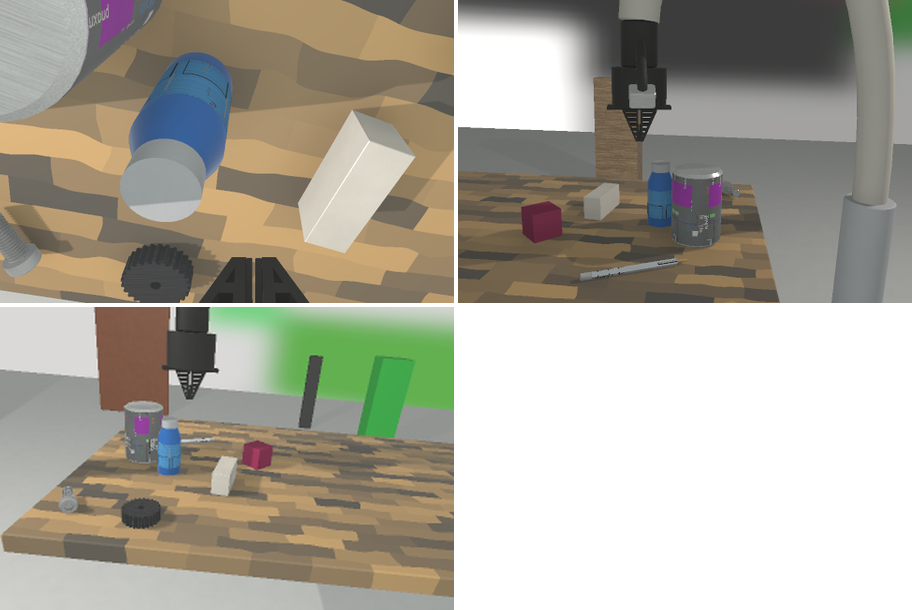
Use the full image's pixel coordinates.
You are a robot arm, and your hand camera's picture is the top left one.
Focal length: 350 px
how much to move the arm left or right and up or down so it lines up with the bottle near [178, 139]
In centimetres, please.
Left: 2.9 cm, then up: 1.0 cm.
how much to move the arm left or right and up or down so it lines up with the can near [63, 10]
In centimetres, please.
Left: 4.9 cm, then up: 6.1 cm.
how much to move the arm left or right and up or down so it lines up with the gear near [157, 275]
In centimetres, please.
Left: 7.5 cm, then down: 15.6 cm.
find the forward offset of the gear near [157, 275] from the fingertips along the tool axis
In centimetres, please.
12.3 cm.
